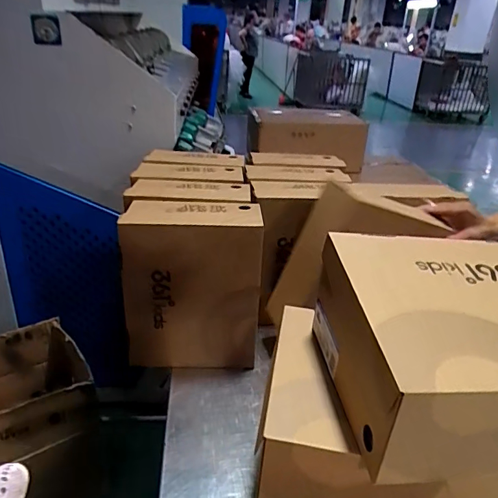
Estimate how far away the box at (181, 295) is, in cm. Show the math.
Endpoints: (189, 202), (189, 367)
Actual size ≈ 32.5 cm
Apparent size = 367 - 202 = 165 px
Focal length ≈ 440 px
Distance from the camera = focal length × actual size / apparent size = 440 × 32.5 / 165 = 86.7 cm
